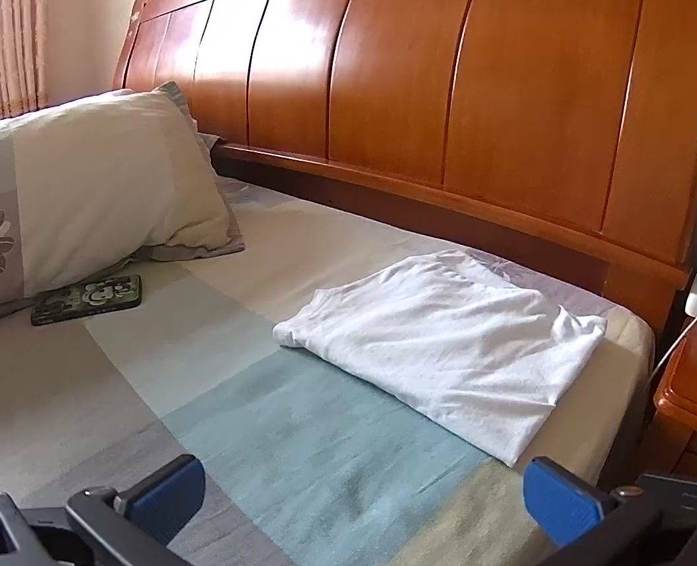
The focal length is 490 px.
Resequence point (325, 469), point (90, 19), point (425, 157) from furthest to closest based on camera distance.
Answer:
point (90, 19)
point (425, 157)
point (325, 469)

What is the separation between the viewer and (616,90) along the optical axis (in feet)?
1.706

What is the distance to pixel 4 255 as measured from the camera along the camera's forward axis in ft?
1.812

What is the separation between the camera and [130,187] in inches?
25.92

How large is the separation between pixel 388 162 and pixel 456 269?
29.1 cm

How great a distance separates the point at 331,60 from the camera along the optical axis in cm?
85.0

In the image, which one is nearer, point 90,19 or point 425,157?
point 425,157

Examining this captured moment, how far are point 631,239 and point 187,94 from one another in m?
1.118

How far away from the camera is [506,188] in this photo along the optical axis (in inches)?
26.11

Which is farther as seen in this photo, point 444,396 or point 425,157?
point 425,157

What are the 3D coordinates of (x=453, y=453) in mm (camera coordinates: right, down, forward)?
(83, 133, 367)

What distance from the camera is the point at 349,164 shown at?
870mm

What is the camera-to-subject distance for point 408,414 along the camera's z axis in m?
0.410

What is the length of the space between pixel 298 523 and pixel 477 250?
0.506 metres

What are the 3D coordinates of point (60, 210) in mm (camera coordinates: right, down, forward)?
(-399, -111, 600)

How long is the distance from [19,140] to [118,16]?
5.278 feet

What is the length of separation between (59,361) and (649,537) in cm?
57.5

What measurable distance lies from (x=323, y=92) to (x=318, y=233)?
0.965 feet

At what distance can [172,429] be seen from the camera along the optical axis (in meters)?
0.399

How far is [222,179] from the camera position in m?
1.093

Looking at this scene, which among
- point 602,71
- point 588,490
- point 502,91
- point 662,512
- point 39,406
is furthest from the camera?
point 502,91

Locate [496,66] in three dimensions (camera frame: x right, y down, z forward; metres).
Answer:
(0.205, -0.314, 0.634)
